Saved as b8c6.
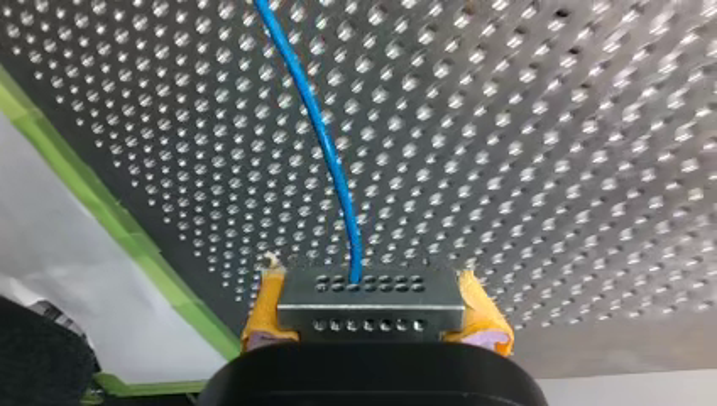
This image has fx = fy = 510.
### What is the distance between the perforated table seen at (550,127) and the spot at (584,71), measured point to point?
3.5cm

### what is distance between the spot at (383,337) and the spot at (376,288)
1.1cm

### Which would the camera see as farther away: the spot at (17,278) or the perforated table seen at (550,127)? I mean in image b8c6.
the spot at (17,278)

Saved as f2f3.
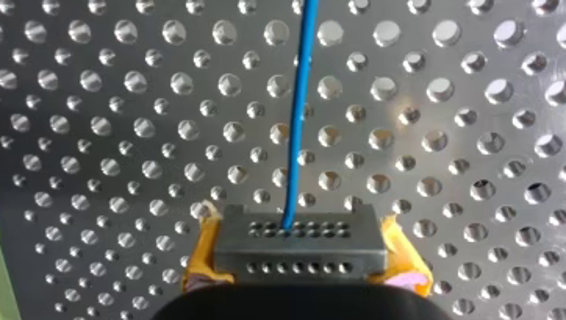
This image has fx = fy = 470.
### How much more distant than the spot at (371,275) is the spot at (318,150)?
8.5cm

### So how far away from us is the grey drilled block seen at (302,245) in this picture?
10.6cm

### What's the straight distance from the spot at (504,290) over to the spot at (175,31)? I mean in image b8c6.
28.1cm

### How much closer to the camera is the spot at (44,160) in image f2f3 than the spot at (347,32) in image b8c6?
5.8cm

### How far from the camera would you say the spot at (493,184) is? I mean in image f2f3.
18.3cm

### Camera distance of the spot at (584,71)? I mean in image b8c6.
25.7cm

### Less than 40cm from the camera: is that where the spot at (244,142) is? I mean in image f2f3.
yep

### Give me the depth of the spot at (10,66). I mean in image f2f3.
20.4cm

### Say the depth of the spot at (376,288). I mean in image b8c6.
11.3cm

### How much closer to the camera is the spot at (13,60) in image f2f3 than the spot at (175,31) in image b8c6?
10.9cm

